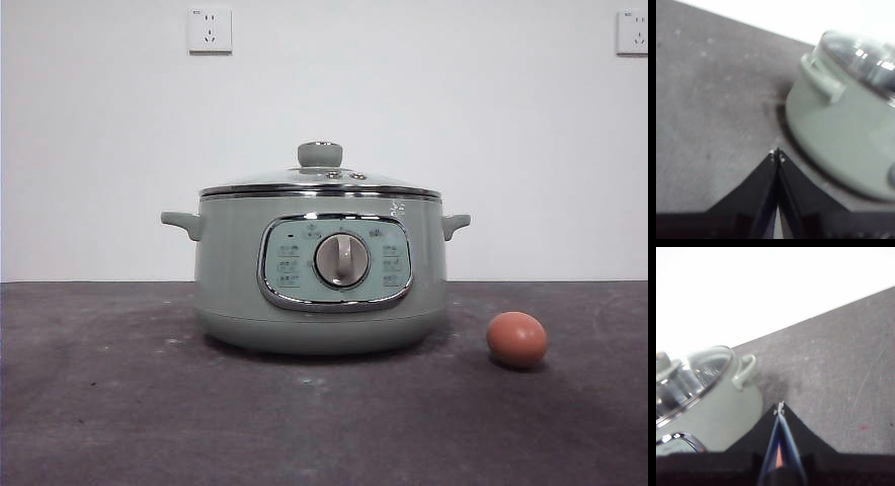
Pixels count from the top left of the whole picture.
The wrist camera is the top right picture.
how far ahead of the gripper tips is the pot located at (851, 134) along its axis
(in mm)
171 mm.
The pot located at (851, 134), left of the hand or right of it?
It's right for the pot located at (851, 134).
